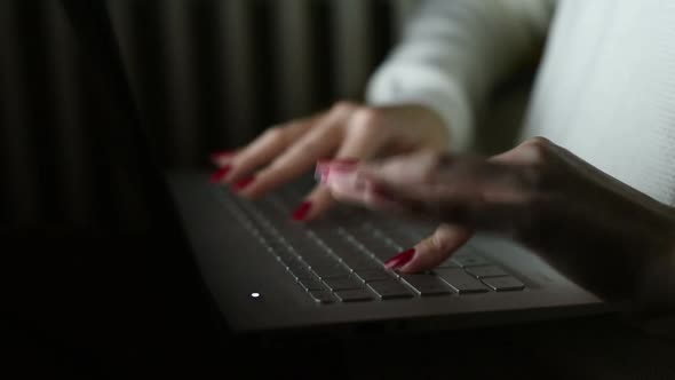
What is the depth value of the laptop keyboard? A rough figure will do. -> 93 cm.
